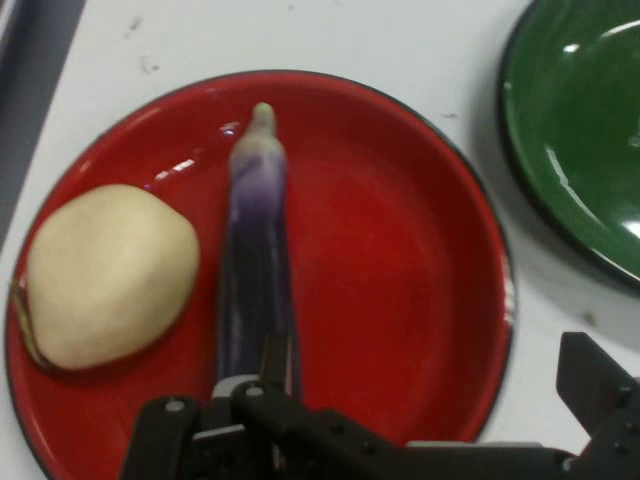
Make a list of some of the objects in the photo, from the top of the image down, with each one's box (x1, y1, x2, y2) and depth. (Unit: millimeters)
- green plate: [498, 0, 640, 286]; 331 mm
- red plate: [6, 71, 512, 480]; 307 mm
- purple eggplant: [217, 103, 302, 398]; 286 mm
- beige pear: [22, 185, 199, 370]; 270 mm

